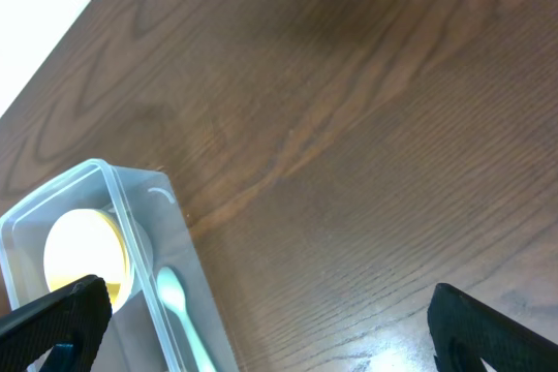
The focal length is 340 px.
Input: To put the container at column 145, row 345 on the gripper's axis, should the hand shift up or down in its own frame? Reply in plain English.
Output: Shift down.
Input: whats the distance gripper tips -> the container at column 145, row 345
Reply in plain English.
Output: It measures 381 millimetres.
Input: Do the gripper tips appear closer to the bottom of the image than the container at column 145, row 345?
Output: No.
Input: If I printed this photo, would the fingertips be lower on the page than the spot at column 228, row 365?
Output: No.
